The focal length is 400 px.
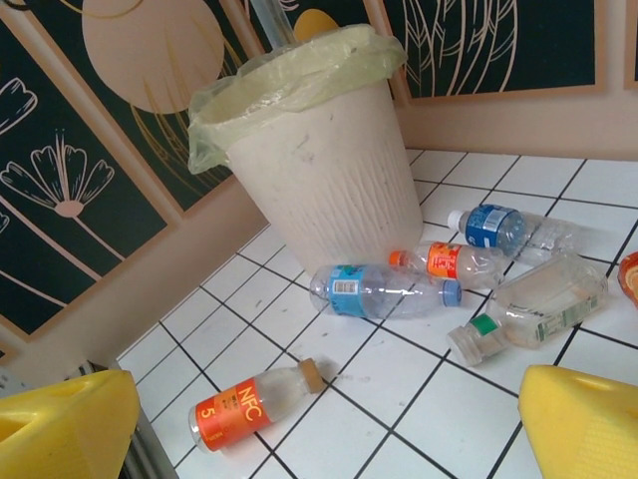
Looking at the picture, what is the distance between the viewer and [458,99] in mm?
689

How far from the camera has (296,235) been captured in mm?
557

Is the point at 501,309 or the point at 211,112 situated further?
the point at 211,112

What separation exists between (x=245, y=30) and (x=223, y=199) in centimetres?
35.9

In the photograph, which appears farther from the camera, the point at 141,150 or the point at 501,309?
the point at 141,150

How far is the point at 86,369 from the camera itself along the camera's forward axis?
73.8 cm

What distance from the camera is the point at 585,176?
56.5cm

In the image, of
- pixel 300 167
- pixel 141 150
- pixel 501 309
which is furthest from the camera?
pixel 141 150

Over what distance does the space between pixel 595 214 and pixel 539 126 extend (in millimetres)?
185

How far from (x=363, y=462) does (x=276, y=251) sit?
43.7 cm

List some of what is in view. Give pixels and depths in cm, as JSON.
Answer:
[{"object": "bin", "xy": [319, 170], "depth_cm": 46.9}]

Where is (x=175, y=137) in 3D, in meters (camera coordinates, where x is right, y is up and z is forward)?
(-0.284, 0.212, 0.780)

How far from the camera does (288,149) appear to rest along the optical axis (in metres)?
0.449

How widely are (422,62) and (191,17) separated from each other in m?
0.447

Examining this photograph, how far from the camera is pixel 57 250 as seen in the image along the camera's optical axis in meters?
0.686

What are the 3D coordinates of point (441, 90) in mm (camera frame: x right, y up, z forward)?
(219, 275, 702)

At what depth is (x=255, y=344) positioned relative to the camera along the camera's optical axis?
594mm

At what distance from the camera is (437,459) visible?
37.1 centimetres
